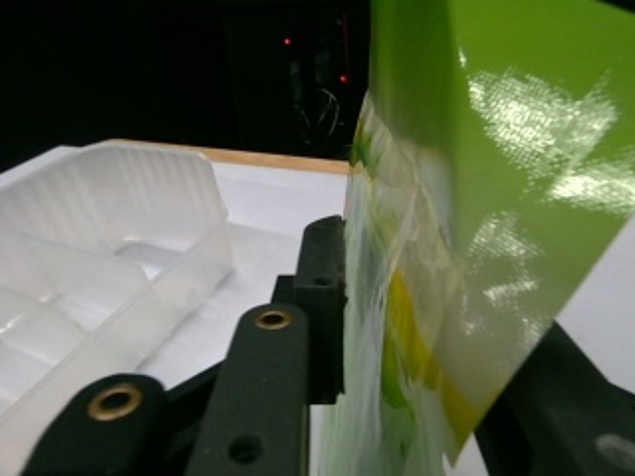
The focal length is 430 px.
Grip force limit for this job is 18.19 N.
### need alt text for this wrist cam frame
A black gripper holds a shiny green packet over a white table beside a clear plastic tray.

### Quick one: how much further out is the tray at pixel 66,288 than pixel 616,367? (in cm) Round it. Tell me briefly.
The extra depth of the tray at pixel 66,288 over pixel 616,367 is 11 cm.

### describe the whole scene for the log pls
A black gripper is holding a glossy green packet with some yellow and white on it, close to the camera. A clear plastic tray with divided compartments sits on the white table to the left. The background is dark, with a couple of small red lights.

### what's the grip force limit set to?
The grip force limit is 18.19 N.

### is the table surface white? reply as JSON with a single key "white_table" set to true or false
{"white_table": true}

